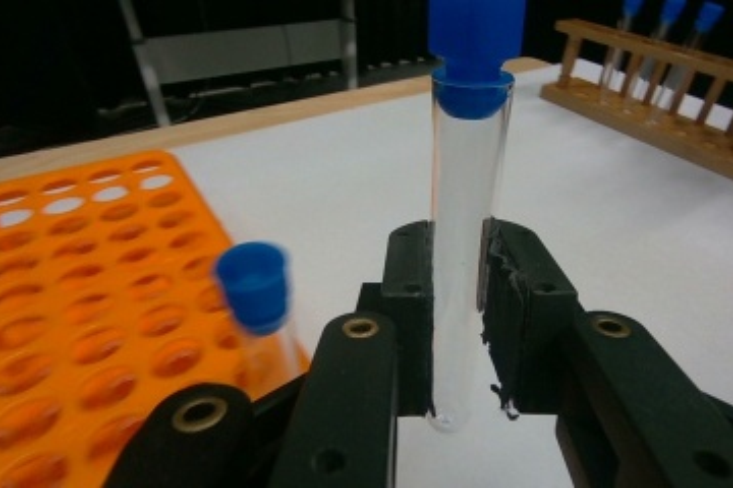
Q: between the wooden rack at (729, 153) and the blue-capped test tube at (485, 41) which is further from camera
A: the wooden rack
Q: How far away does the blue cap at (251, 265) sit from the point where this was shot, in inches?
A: about 4.0 inches
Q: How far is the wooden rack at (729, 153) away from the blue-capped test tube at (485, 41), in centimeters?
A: about 44.5 centimeters
